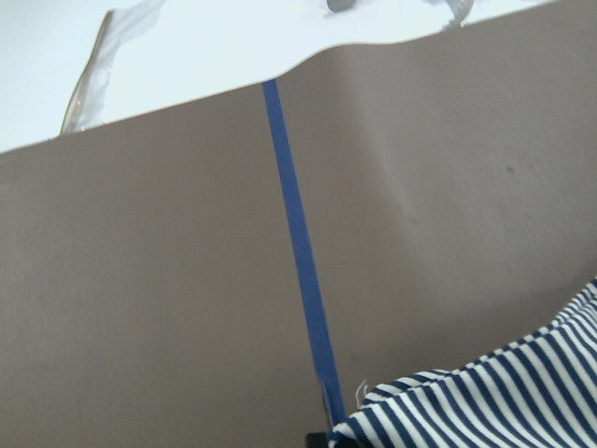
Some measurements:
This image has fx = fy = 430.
Which of these is closer to the viewer: the surface at <113, 104> or the surface at <7, 208>?
A. the surface at <113, 104>
B. the surface at <7, 208>
B. the surface at <7, 208>
Which of these is closer to the viewer: the surface at <58, 433> or the surface at <523, 425>?
A. the surface at <523, 425>
B. the surface at <58, 433>
A. the surface at <523, 425>
Which of these is closer to the viewer: the surface at <238, 18> or the surface at <92, 287>?
A. the surface at <238, 18>
B. the surface at <92, 287>
B. the surface at <92, 287>
Depth of the surface at <294, 176> from the viewer?
A. 0.265 m
B. 0.394 m
A. 0.265 m
What distance is there between the surface at <58, 433> and the surface at <113, 104>?
A. 0.952 m
B. 0.226 m
C. 0.365 m
D. 0.589 m
C. 0.365 m
What's the 3D distance the surface at <294, 176> to the surface at <92, 287>?
A. 0.876 m
B. 0.136 m
C. 0.254 m
D. 0.471 m
B. 0.136 m
